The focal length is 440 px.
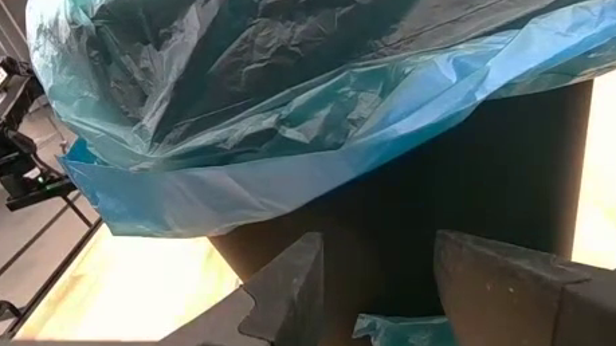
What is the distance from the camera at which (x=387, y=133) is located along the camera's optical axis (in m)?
0.10

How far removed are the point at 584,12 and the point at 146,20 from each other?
10.8 cm

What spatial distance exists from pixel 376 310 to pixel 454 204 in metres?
0.06

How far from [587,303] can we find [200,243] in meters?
0.45

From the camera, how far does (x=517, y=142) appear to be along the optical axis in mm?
144

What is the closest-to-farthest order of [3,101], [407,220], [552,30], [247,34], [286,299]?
[286,299], [552,30], [247,34], [407,220], [3,101]

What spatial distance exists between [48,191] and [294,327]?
0.90 metres

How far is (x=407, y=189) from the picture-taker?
143 mm

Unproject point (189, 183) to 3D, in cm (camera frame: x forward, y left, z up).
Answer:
(12.8, 3.4, -0.3)

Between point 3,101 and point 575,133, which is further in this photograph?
point 3,101

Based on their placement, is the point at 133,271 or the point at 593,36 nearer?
the point at 593,36

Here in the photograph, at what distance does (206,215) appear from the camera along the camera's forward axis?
13.7 cm

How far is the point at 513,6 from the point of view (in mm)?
116

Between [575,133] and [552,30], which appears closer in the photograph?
[552,30]

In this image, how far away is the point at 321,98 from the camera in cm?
12.4

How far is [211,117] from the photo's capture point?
12.6 centimetres

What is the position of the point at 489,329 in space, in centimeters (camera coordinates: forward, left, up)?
(7.5, -3.2, -2.8)

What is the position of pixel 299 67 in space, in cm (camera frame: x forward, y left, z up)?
(12.5, 0.2, 3.0)

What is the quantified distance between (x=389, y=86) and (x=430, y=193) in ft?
0.15

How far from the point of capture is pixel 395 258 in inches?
6.24

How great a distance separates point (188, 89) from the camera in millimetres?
124

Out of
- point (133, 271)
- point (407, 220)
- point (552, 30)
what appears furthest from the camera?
point (133, 271)

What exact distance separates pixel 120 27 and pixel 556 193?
164mm
